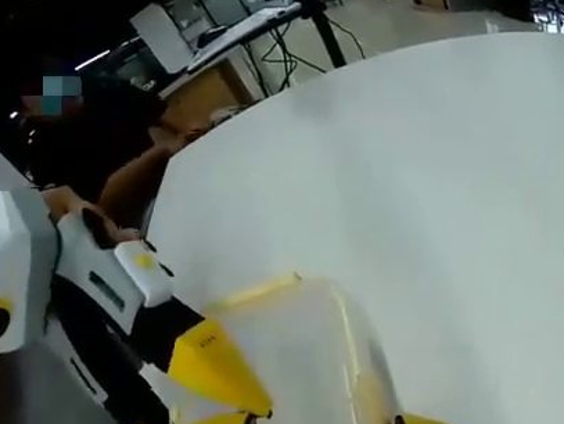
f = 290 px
closest to cam between the white desk at column 500, row 226 and the spot at column 204, row 333?
the spot at column 204, row 333

Could you estimate how far the container at column 298, row 394 is from the camera?
16.0 cm

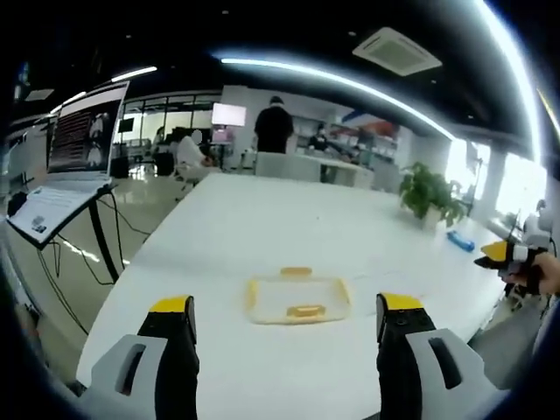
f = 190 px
closest to cam between the white worktop at column 262, row 219 and the spot at column 313, row 108?
the white worktop at column 262, row 219

Could you estimate how far the spot at column 341, row 126 is from the camera?
485.1 cm

